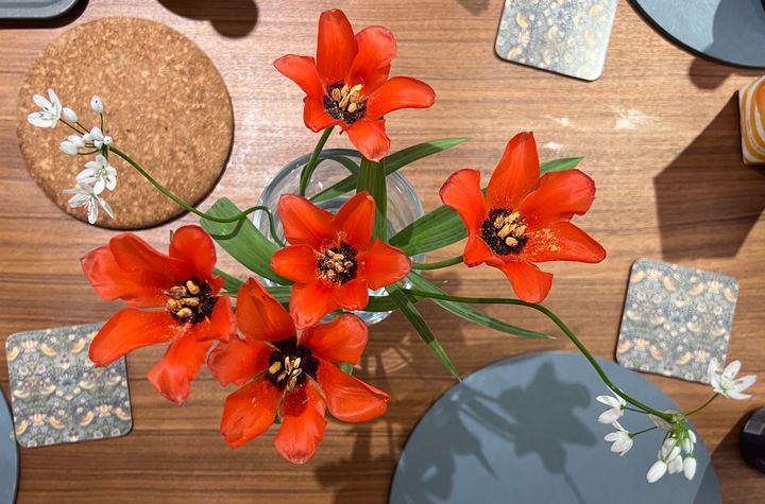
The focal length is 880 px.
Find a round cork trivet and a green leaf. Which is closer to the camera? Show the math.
Round cork trivet: pixel (136, 117), depth ~ 83.5 cm
Green leaf: pixel (452, 223), depth ~ 65.9 cm
Comparison: 65.9 < 83.5
Closer to the camera: green leaf
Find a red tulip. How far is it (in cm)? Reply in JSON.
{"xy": [167, 294], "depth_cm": 56.6}
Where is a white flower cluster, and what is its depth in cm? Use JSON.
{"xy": [677, 428], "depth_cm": 59.6}
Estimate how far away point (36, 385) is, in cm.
83.1
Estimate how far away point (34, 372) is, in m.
0.831
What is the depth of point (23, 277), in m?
0.842
